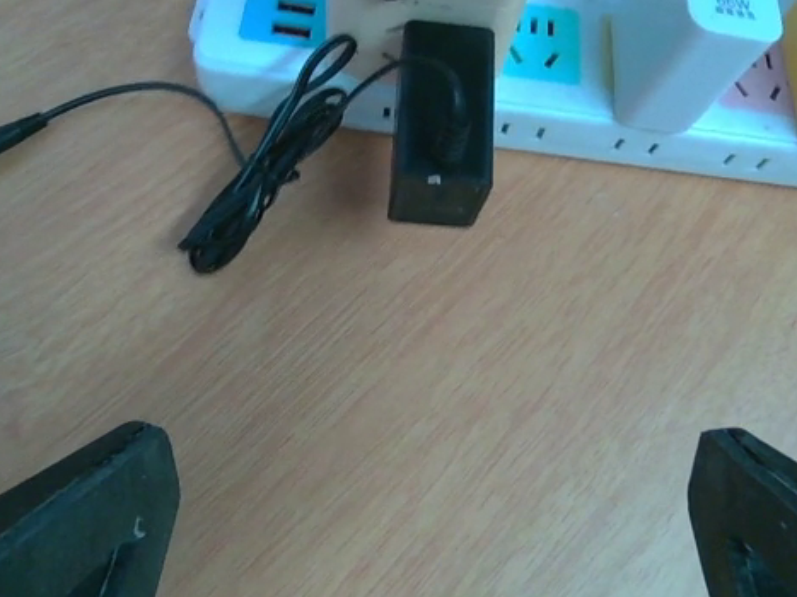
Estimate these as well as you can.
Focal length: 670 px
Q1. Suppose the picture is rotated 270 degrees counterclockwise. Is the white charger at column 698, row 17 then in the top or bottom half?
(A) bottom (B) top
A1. A

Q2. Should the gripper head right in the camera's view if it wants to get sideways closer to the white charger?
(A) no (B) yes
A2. B

